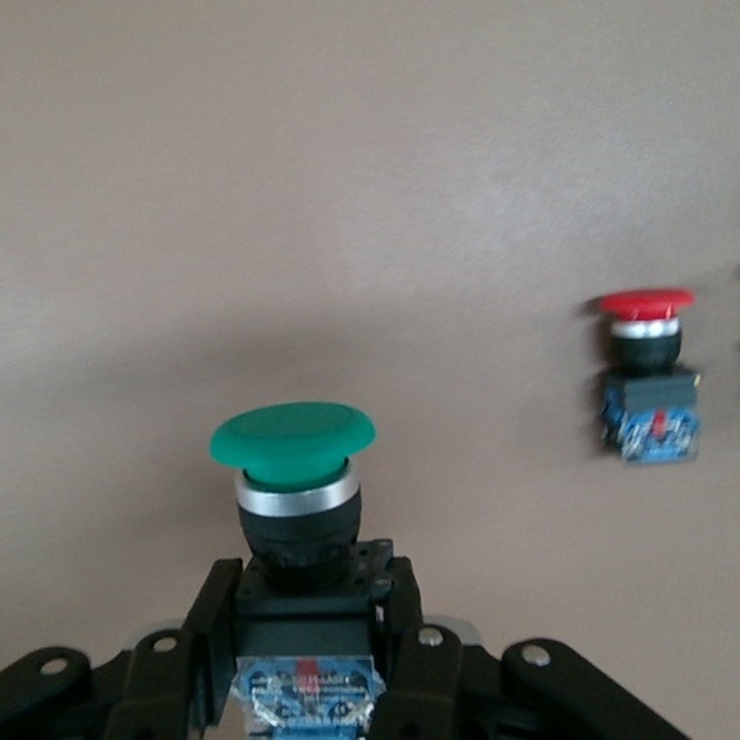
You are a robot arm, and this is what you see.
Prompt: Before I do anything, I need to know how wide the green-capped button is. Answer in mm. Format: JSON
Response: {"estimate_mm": 35}

